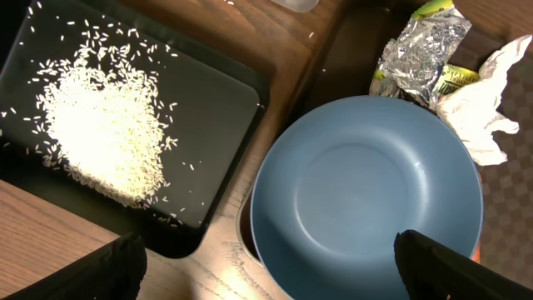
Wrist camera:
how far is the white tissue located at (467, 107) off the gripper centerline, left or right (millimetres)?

right 182 mm

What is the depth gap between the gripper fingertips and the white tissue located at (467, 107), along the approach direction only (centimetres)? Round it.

~17 cm

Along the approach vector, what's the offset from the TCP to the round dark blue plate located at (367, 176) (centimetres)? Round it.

~17 cm

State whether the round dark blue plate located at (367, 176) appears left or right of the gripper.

right

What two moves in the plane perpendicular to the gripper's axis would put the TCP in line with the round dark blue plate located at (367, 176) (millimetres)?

right 102 mm and down 73 mm

